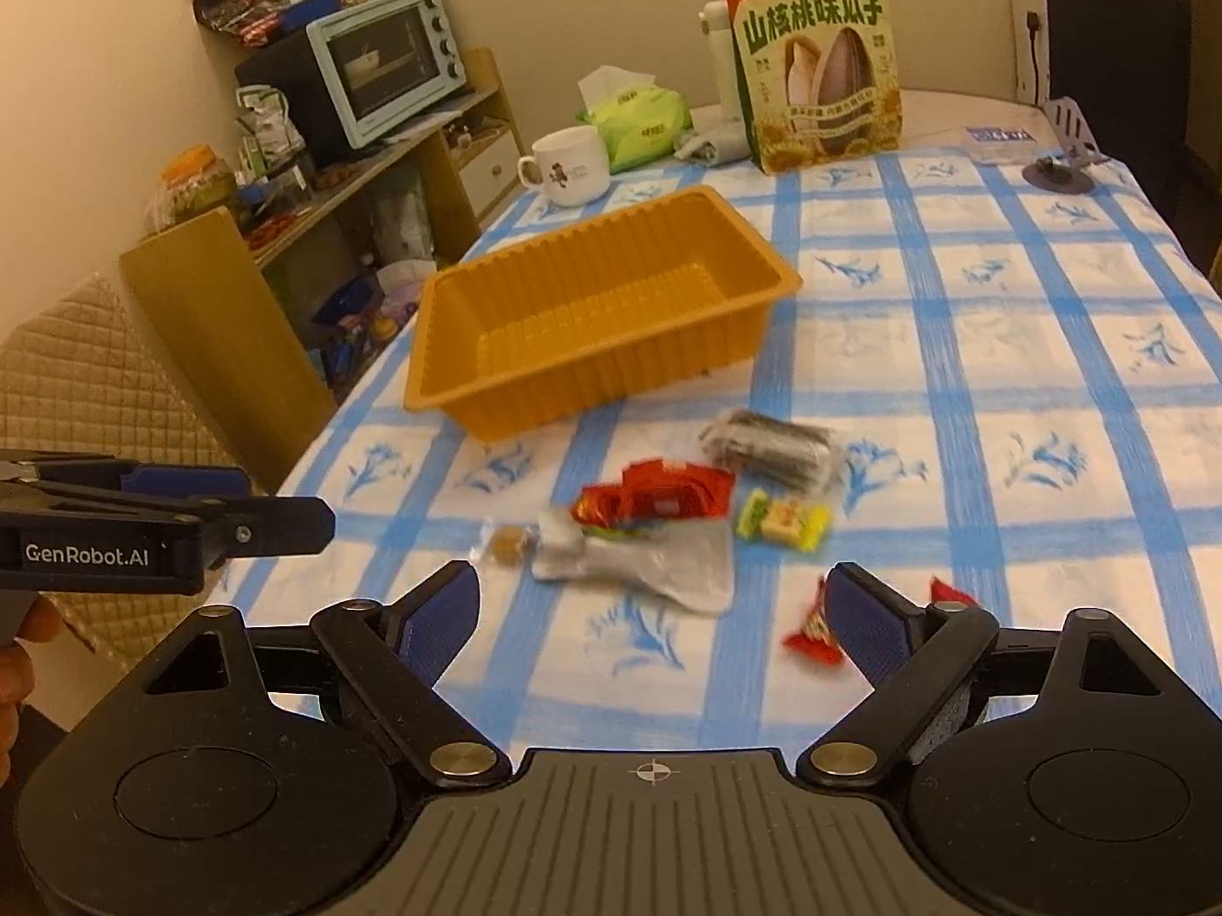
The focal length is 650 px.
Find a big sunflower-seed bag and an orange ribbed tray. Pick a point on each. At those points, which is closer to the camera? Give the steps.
Big sunflower-seed bag: at (815, 63), depth ~ 62.5 cm
Orange ribbed tray: at (447, 329), depth ~ 51.6 cm
Compare the depths: 51.6 < 62.5
Closer: orange ribbed tray
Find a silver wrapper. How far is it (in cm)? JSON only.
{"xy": [644, 561], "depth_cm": 32.7}
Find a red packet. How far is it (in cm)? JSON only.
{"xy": [654, 493], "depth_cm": 35.8}
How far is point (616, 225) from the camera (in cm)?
55.5
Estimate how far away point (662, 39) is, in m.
1.277
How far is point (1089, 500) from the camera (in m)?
0.303
